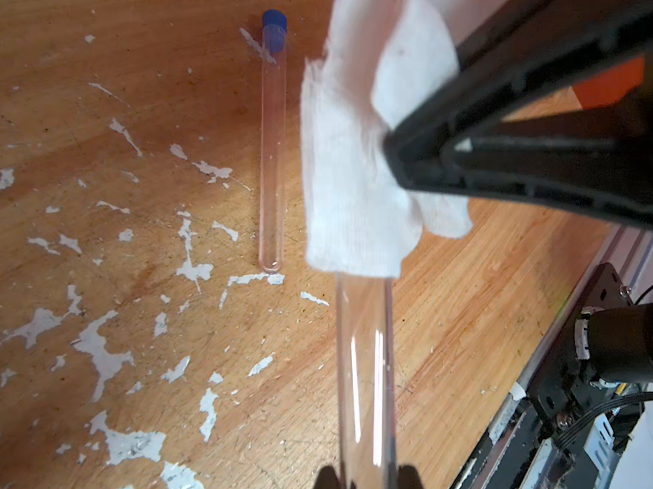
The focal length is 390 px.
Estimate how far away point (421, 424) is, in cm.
25.9
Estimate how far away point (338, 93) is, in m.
0.086
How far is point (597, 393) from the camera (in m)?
0.363
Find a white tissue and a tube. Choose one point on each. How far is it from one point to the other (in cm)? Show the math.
White tissue: pixel (389, 61), depth ≈ 7.8 cm
Tube: pixel (277, 61), depth ≈ 26.0 cm
Difference across the image ≈ 11.2 cm
Depth difference = 26.0 − 7.8 = 18.2 cm
Straight-line distance = √(difference across the image² + depth difference²) = √(11.2² + 18.2²) = 21.4 cm
